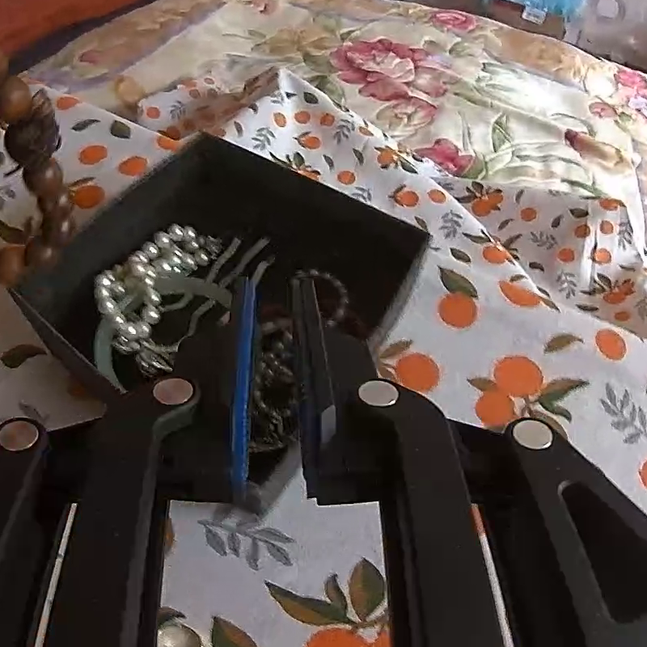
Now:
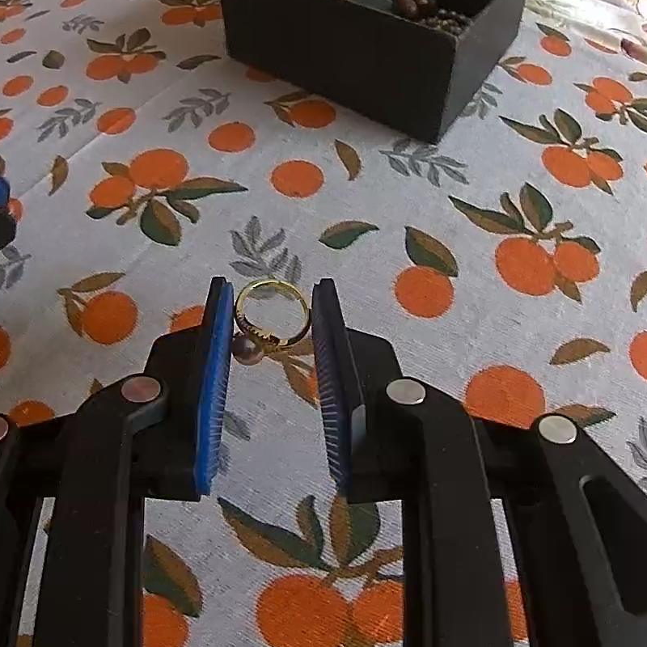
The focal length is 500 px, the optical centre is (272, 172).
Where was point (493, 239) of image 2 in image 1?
[306, 631]
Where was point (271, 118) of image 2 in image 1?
hidden
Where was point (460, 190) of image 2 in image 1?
[280, 574]
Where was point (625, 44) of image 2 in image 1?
[569, 136]
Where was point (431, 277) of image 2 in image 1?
out of view
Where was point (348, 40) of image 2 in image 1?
hidden
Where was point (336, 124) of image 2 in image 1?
hidden
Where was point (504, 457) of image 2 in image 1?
on the gripper
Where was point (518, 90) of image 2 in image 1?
hidden
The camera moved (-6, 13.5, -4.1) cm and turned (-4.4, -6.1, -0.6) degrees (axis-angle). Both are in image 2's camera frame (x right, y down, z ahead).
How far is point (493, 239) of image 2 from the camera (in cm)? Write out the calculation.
In image 1: (306, 631)
Lens distortion: too large to triangulate
Depth ~ 17.8 cm
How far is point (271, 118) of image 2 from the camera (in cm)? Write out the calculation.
In image 1: hidden, so can't triangulate
Depth ~ 23.5 cm
